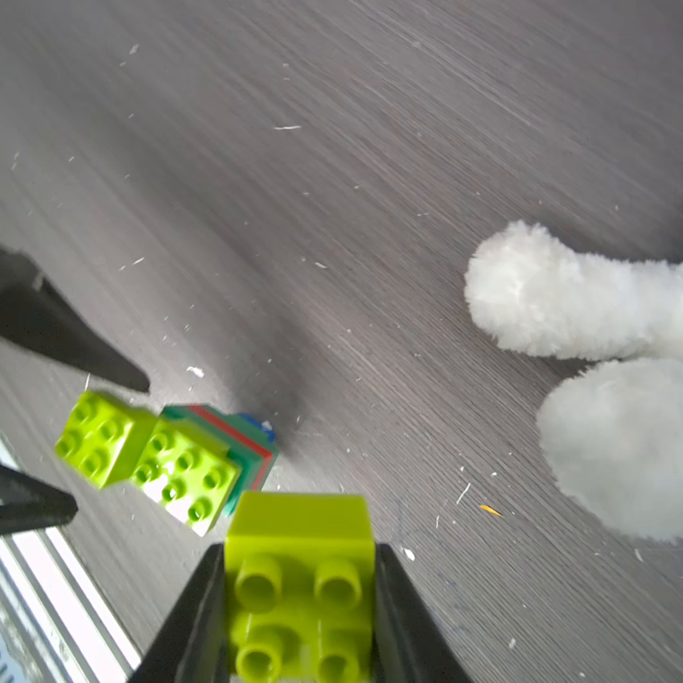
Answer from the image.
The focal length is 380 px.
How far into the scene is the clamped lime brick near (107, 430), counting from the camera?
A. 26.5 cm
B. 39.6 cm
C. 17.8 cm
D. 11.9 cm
C
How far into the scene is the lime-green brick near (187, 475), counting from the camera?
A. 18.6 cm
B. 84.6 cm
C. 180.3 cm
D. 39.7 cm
A
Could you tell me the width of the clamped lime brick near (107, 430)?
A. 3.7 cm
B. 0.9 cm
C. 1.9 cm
A
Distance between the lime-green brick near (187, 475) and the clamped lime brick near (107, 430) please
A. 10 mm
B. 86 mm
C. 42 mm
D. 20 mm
C
